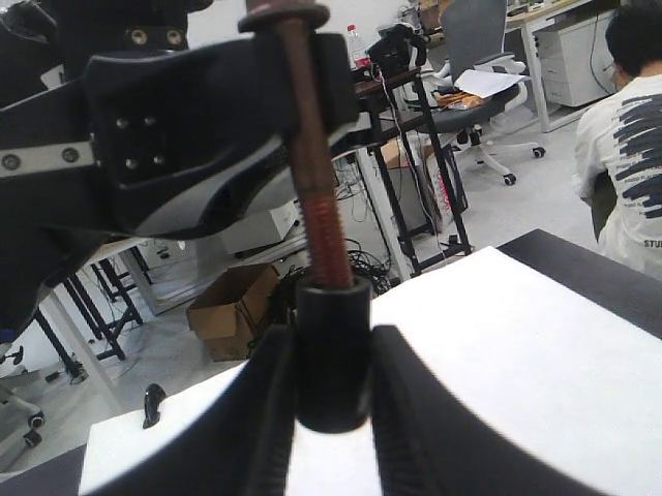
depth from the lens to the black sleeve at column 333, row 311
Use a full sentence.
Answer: In this image, the depth of the black sleeve at column 333, row 311 is roughly 11.0 centimetres.
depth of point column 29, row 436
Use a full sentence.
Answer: In this image, the depth of point column 29, row 436 is roughly 207.0 centimetres.
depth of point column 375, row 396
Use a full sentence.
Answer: In this image, the depth of point column 375, row 396 is roughly 10.5 centimetres.
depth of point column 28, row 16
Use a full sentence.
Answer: In this image, the depth of point column 28, row 16 is roughly 17.7 centimetres.
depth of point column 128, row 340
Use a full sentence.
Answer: In this image, the depth of point column 128, row 340 is roughly 268.2 centimetres.
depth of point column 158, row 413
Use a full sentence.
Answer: In this image, the depth of point column 158, row 413 is roughly 64.5 centimetres.
